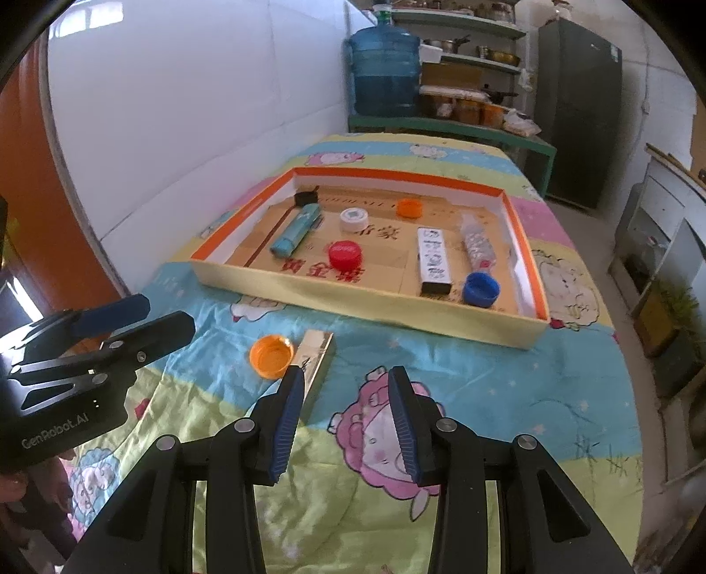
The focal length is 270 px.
I'm checking: the point at <282, 421> further than 36 mm from the camera?
(1) No
(2) Yes
2
Estimate depth: the point at <336, 228>.
(1) 283 mm
(2) 163 mm
1
In this picture, how far from the camera is the point at <282, 121>?
(1) 824 mm
(2) 471 mm
(3) 1439 mm
2
Can you measure the point at <468, 142> to the point at <282, 421>?
(1) 782 mm
(2) 508 mm
1
How much distance separates the camera from the point at <468, 142>?
(1) 864 mm
(2) 414 mm
(3) 598 mm
(4) 286 mm
3
The point at <257, 89> to the point at <282, 121>, how far?
(1) 183 mm
(2) 110 mm
2
What's the camera depth reading for the point at <172, 100>?
(1) 105 mm
(2) 217 mm
2
